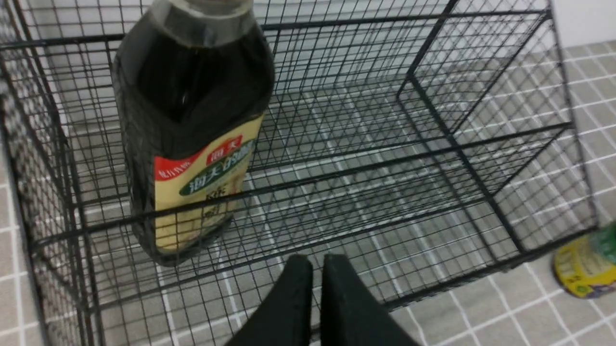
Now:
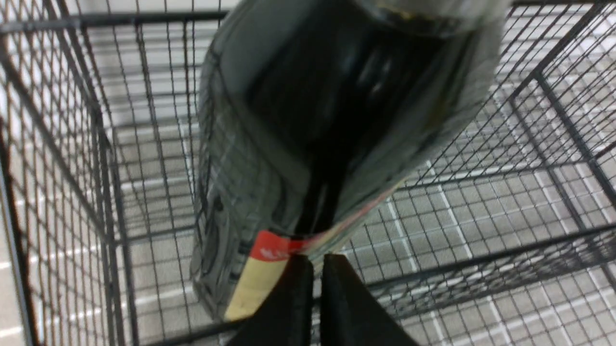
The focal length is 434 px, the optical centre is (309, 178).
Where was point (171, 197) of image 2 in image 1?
[115, 172]
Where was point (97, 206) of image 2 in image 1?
[59, 180]
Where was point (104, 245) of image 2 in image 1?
[65, 208]
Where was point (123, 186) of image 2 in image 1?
[78, 166]
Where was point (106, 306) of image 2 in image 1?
[67, 253]
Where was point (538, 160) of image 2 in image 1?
[417, 136]
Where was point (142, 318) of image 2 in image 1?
[96, 260]
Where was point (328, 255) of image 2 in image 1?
on the gripper
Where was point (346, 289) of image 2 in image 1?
on the gripper
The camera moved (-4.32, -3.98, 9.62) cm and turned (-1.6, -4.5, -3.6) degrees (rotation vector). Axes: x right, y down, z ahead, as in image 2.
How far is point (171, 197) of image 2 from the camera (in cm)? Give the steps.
Same point in image 1: (115, 172)
Lens distortion: small
Corrected for the turn = (115, 172) rotated by (1.6, 4.5, 3.6) degrees = (155, 149)
Disparity in y = 149 - 197 = -48 px
Pixels from centre = 149 - 178 = -29 px
Depth = (focal length * move down - pixels from centre * move ahead) / disparity = (434 * (-3.98) - (-29) * 9.62) / (-48) = (-1727.32 - (-278.98)) / (-48) = -1448.34 / (-48) = 30.2 cm
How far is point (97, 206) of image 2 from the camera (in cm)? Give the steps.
Same point in image 1: (59, 180)
Lens distortion: small
Corrected for the turn = (59, 180) rotated by (1.6, 4.5, 3.6) degrees = (103, 154)
Disparity in y = 154 - 206 = -52 px
Pixels from centre = 154 - 178 = -24 px
Depth = (focal length * move down - pixels from centre * move ahead) / disparity = (434 * (-3.98) - (-24) * 9.62) / (-52) = (-1727.32 - (-230.88)) / (-52) = -1496.44 / (-52) = 28.8 cm
